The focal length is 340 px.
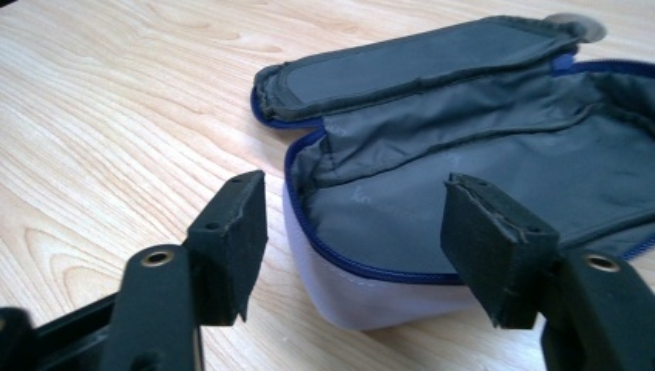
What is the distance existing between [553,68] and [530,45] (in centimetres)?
2.3

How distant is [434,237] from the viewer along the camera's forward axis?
6.92 inches

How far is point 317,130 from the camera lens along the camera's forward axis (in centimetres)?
20.5

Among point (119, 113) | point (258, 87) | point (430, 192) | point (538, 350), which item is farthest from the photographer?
point (119, 113)

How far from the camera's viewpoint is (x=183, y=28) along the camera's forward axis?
0.329m

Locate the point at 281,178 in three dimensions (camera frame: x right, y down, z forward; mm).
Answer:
(-29, -4, 214)

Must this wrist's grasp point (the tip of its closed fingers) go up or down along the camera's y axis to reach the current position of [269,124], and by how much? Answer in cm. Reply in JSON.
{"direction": "up", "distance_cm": 4.7}

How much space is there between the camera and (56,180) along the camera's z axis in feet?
0.732

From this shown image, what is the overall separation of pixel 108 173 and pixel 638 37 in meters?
0.424

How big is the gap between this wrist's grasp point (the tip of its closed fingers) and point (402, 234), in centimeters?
7.5

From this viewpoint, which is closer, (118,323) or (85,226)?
(118,323)

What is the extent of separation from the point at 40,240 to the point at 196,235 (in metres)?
0.190

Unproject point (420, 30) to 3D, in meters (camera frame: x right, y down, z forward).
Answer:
(0.085, -0.141, 0.303)

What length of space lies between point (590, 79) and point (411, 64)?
11.9 cm

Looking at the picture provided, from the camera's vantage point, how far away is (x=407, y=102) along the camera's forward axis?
213mm

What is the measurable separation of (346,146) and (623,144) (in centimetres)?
17.6

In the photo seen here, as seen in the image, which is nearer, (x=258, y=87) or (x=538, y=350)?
(x=538, y=350)

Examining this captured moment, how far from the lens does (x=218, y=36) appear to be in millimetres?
317

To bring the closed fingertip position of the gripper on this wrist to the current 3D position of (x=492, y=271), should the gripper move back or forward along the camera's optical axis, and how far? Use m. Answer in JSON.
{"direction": "back", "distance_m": 0.033}

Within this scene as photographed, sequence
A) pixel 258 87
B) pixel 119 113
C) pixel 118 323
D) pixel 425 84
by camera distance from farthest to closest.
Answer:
pixel 119 113
pixel 258 87
pixel 425 84
pixel 118 323

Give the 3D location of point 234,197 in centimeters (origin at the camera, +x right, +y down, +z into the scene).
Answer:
(-2.4, 0.3, 8.6)

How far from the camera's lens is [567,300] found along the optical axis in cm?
6.4

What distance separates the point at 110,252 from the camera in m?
0.189

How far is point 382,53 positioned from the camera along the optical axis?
24.8 centimetres

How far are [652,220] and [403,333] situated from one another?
0.147 meters

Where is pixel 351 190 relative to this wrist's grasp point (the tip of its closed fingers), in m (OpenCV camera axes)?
(0.006, -0.003, 0.085)
